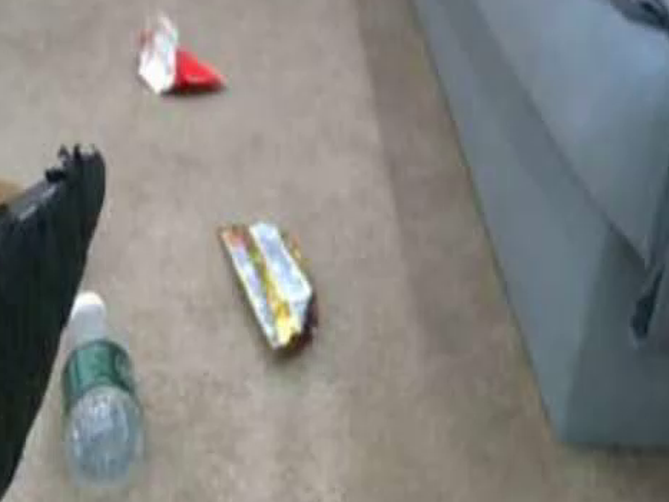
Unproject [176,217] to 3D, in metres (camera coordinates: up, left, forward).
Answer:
(0.032, 0.189, 0.842)

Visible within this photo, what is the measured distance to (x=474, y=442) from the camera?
0.637 m

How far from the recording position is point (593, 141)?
52.7 cm

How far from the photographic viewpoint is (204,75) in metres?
1.068

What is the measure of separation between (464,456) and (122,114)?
64.4 cm

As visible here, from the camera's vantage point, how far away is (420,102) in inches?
43.76

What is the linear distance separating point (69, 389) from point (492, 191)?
0.493 meters

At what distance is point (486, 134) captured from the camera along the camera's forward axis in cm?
85.4

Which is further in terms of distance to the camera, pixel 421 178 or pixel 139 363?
pixel 421 178

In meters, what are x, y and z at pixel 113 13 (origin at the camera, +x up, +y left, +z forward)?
(0.332, 0.410, 1.280)

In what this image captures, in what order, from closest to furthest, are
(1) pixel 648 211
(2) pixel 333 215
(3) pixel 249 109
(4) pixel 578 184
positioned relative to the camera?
(1) pixel 648 211 → (4) pixel 578 184 → (2) pixel 333 215 → (3) pixel 249 109

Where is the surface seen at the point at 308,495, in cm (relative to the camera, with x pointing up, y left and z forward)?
(-14.8, 2.0, 58.3)

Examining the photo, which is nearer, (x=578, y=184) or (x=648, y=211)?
(x=648, y=211)

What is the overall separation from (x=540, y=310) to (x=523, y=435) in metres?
0.089

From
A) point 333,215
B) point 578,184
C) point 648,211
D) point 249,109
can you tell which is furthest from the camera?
point 249,109

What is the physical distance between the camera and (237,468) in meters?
0.598

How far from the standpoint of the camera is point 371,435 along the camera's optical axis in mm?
634

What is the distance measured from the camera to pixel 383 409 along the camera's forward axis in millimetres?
656

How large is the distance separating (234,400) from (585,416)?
312mm

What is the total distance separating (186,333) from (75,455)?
6.93 inches

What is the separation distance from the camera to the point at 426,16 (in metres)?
1.232

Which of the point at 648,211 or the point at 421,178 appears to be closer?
the point at 648,211

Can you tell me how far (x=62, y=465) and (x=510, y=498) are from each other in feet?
1.219
